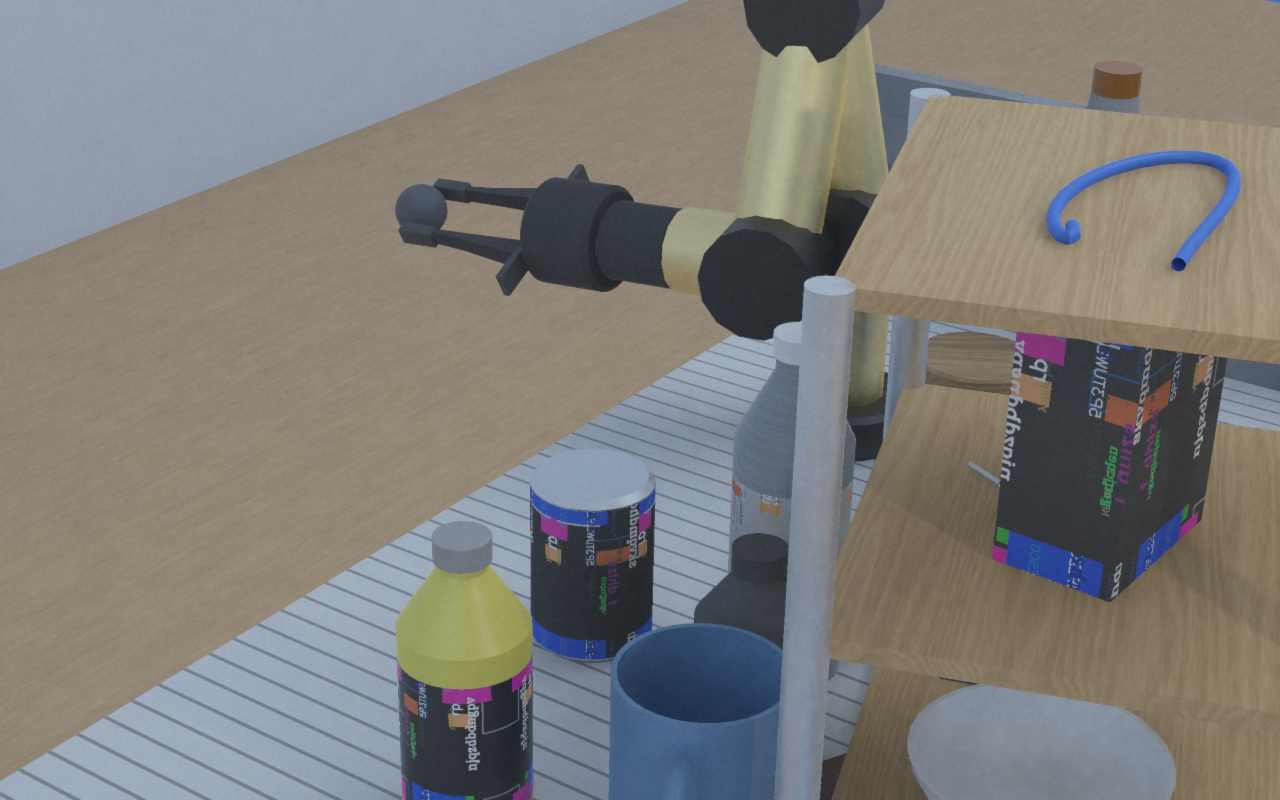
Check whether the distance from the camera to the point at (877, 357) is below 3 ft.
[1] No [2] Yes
1
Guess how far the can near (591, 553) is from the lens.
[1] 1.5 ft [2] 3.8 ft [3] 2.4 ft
2
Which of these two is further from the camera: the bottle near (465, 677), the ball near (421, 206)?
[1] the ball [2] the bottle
1
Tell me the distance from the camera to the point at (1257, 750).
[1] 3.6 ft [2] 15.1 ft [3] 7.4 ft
1
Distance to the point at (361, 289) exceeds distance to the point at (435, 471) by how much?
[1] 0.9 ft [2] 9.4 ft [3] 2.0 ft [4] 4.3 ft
3
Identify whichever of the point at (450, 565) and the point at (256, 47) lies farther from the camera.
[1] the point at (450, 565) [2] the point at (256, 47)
2
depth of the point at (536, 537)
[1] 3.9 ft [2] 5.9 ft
1
